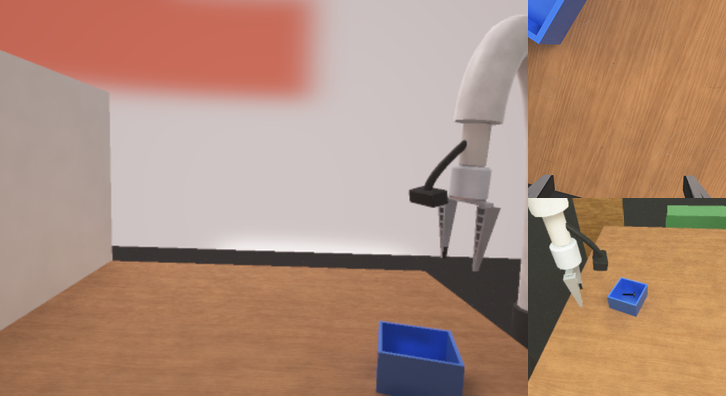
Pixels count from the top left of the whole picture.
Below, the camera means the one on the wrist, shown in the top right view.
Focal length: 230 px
Q: What's the range from the camera to the surface at (x=551, y=105) in mm? Return JSON.
A: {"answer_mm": 263}
Q: Can you tell how far the surface at (x=589, y=171) is from the camera in mm? Return JSON.
A: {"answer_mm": 281}
Q: Need to know if the surface at (x=559, y=12) is further from the camera than the surface at (x=551, y=60). Return JSON.
A: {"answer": false}
Q: Work out how far the surface at (x=633, y=60) is from the camera's viewpoint. Measure in mm. Return JSON.
A: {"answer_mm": 251}
Q: How distant is the surface at (x=696, y=90) from the surface at (x=663, y=21) in mm? Return JSON.
A: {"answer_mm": 83}
Q: Could you work out the distance between the surface at (x=633, y=60) and the surface at (x=589, y=171) in mm? Return JSON.
A: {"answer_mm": 143}
Q: Is distance camera to the surface at (x=696, y=90) smaller than 600 millimeters? Return JSON.
A: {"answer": true}
Q: How distant is the surface at (x=559, y=12) from the surface at (x=551, y=60) in mm? Return JSON.
A: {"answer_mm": 73}
